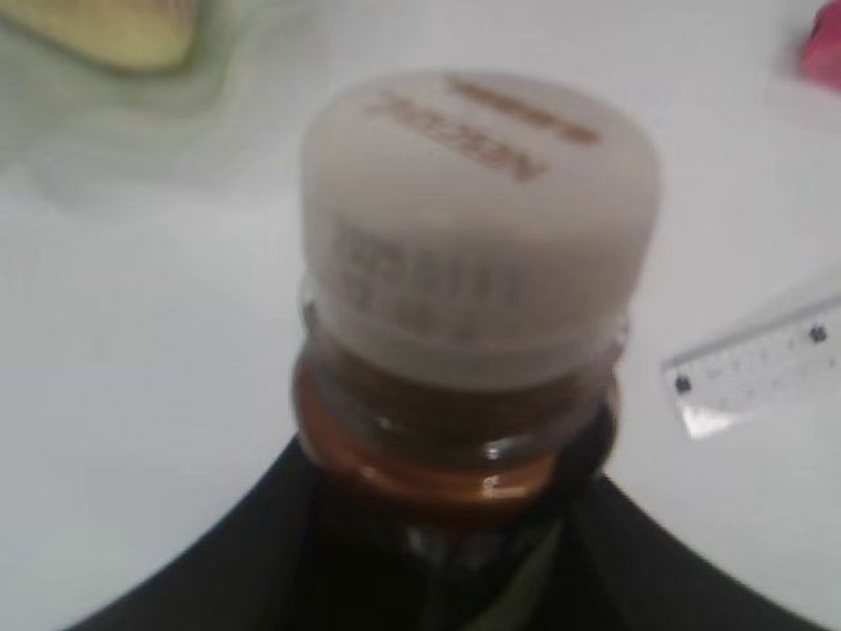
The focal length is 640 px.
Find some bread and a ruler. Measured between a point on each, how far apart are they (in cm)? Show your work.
Bread: pixel (138, 36), depth ≈ 22.1 cm
Ruler: pixel (778, 364), depth ≈ 24.0 cm
Offset across the image ≈ 25.4 cm
Depth offset = 24.0 − 22.1 = 1.9 cm
Total distance = √(offset across the image² + depth offset²) = √(25.4² + 1.9²) = 25.5 cm
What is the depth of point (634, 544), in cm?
7.8
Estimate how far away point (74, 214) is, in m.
0.261
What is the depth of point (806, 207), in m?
0.244
